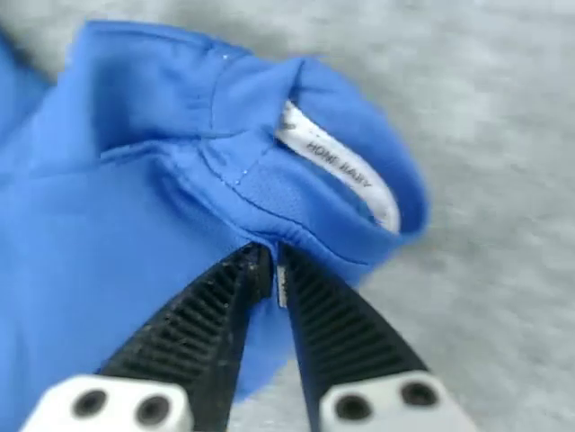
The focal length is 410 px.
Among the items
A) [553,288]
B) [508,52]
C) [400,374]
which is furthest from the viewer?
[553,288]

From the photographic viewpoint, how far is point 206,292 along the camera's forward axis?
0.108 metres

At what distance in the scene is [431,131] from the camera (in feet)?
0.401

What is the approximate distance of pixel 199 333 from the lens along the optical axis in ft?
0.312

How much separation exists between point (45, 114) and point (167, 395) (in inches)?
3.66

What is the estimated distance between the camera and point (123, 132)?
0.126 metres

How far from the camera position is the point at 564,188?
0.422ft

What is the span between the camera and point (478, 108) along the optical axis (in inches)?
4.67

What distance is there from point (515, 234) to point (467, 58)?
61 millimetres

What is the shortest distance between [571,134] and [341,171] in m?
0.069

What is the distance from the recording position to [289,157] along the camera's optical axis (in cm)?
12.2

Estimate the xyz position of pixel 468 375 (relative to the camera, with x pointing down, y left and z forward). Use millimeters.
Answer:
(66, -74, 163)

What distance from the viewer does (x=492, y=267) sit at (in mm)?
142

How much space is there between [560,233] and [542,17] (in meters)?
0.069

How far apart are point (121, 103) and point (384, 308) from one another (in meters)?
0.112

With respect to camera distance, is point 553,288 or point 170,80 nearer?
point 170,80

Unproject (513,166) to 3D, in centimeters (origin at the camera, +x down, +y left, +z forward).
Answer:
(-1.3, -7.1, 12.6)

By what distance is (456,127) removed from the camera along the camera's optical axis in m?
0.121

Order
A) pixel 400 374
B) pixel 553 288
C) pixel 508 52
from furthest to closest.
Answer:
pixel 553 288 > pixel 508 52 > pixel 400 374

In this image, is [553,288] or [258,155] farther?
[553,288]

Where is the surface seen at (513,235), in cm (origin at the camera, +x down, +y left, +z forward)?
(0.8, -7.7, 13.6)

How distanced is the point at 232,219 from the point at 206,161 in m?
0.021
